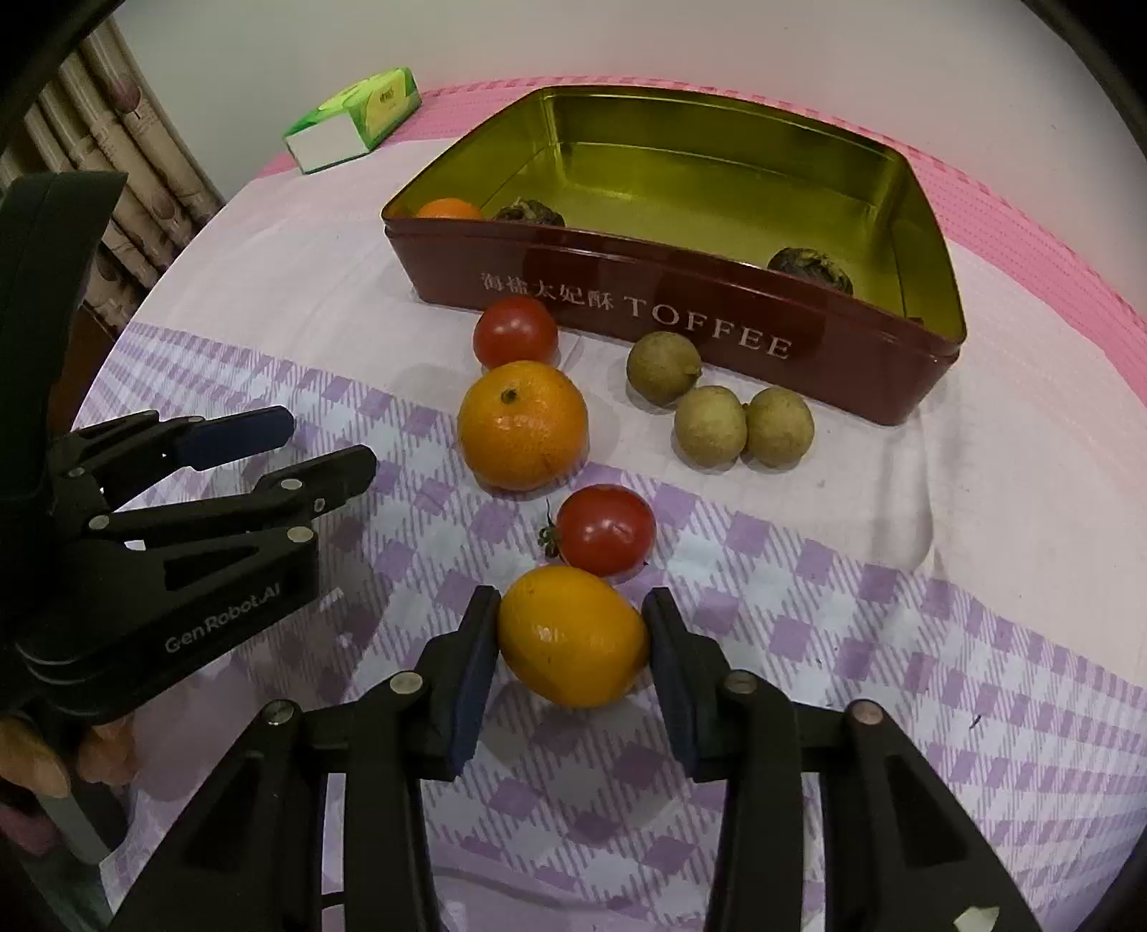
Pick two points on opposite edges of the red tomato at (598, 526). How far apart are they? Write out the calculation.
Real span ~ 2.9 cm
Endpoints: (558, 510), (652, 548)
Span in the image = sqrt((652 - 558)**2 + (548 - 510)**2) = 101 px
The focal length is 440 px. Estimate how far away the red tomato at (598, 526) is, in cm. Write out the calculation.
Distance = focal length * real span / span in the image = 440 * 2.9 / 101 = 12.6 cm
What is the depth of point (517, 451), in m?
0.129
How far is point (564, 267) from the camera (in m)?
0.142
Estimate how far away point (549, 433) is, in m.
0.129
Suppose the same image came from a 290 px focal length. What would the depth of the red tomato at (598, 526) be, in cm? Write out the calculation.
Distance = focal length * real span / span in the image = 290 * 2.9 / 101 = 8.3 cm
